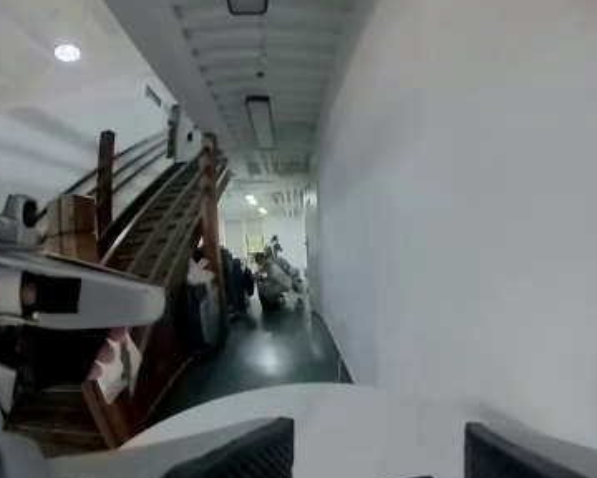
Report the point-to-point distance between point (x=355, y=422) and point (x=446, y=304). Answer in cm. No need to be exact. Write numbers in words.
thirty-two centimetres

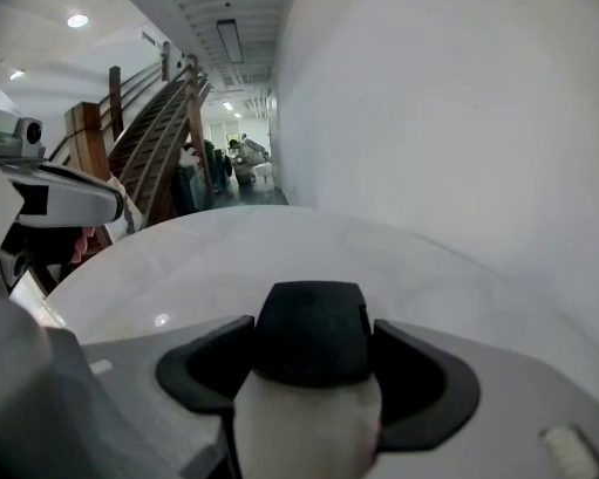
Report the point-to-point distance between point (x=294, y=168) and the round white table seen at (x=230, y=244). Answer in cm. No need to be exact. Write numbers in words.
one hundred forty-one centimetres

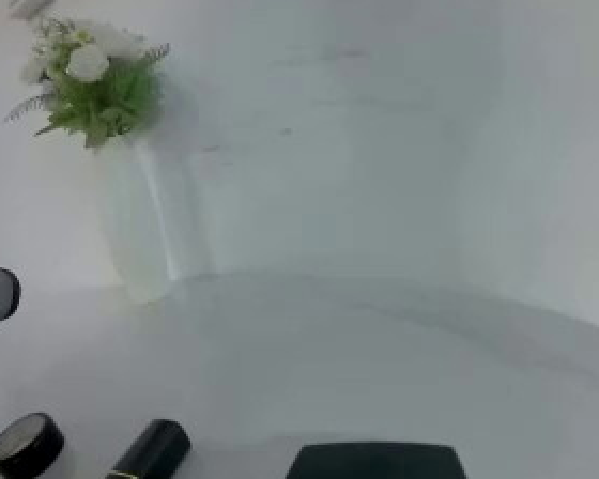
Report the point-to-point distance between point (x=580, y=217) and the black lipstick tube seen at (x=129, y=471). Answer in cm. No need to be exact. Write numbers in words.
forty-nine centimetres

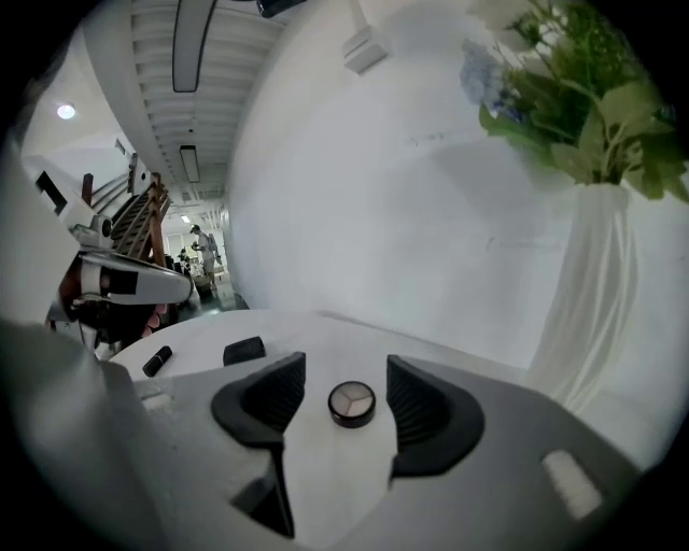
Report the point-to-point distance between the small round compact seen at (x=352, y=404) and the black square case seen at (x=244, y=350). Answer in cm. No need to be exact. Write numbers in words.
eighteen centimetres

